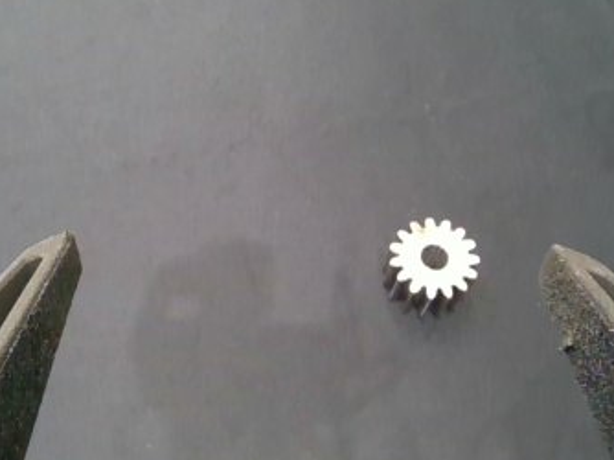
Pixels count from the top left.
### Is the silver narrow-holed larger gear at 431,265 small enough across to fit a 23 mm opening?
No

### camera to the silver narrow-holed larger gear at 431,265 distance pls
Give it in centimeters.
34.9 cm

